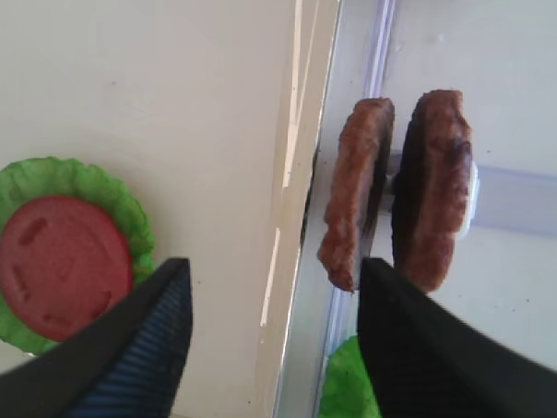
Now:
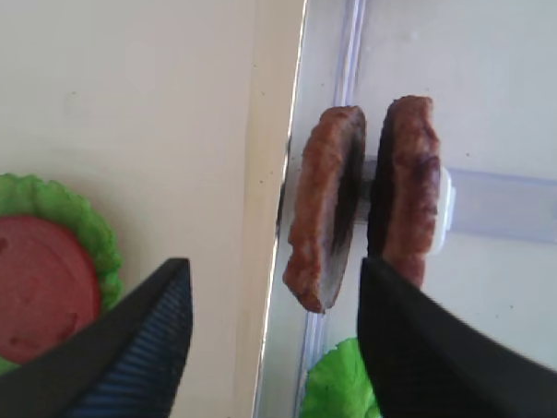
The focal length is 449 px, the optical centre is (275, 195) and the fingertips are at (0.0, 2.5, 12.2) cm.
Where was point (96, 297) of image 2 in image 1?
[129, 277]
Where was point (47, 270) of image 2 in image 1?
[84, 250]
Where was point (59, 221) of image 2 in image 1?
[97, 203]
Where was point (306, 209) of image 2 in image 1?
[343, 189]
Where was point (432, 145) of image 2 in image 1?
[465, 131]
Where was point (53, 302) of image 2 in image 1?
[88, 280]
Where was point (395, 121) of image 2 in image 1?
[426, 111]
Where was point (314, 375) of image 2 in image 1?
[334, 360]
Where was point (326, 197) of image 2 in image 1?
[362, 178]
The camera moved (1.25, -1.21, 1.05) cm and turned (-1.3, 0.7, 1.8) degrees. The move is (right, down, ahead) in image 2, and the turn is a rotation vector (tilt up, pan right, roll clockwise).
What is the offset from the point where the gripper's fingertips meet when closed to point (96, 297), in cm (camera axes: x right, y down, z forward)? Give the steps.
Same point in image 1: (129, 277)
Lens distortion: small
Corrected for the turn = (129, 277) rotated by (1.3, -0.7, -1.8) degrees = (126, 271)
Shift in x = 126 − 96 = 30 px
Pixels from centre = 126 − 275 = -149 px
Depth = (focal length × move right − pixels from centre × move ahead) / shift = (449 × 1.25 − (-149) × 1.05) / 30 = (561.25 − (-156.45)) / 30 = 717.7 / 30 = 23.9 cm
Right of the camera = (x − centre x) × depth / focal length = (96 − 275) × 23.9 / 449 = -9.5 cm
Down from the camera = (y − centre y) × depth / focal length = (297 − 195) × 23.9 / 449 = 5.4 cm
Offset = (right, down, depth) − fingertips = (-9.5, 5.4, 23.9) − (0.0, 2.5, 12.2) = (-9.5, 2.9, 11.7) cm
Between the fingers? no
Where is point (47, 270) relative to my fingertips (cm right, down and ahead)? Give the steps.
Same point in image 1: (84, 250)
Lens distortion: small
Corrected for the turn = (84, 250) rotated by (1.3, -0.7, -1.8) degrees = (80, 246)
Shift in x = 80 − 47 = 33 px
Pixels from centre = 80 − 275 = -195 px
Depth = (focal length × move right − pixels from centre × move ahead) / shift = (449 × 1.25 − (-195) × 1.05) / 33 = (561.25 − (-204.75)) / 33 = 766 / 33 = 23.2 cm
Right of the camera = (x − centre x) × depth / focal length = (47 − 275) × 23.2 / 449 = -11.8 cm
Down from the camera = (y − centre y) × depth / focal length = (270 − 195) × 23.2 / 449 = 3.9 cm
Offset = (right, down, depth) − fingertips = (-11.8, 3.9, 23.2) − (0.0, 2.5, 12.2) = (-11.8, 1.4, 11.0) cm
Between the fingers? no
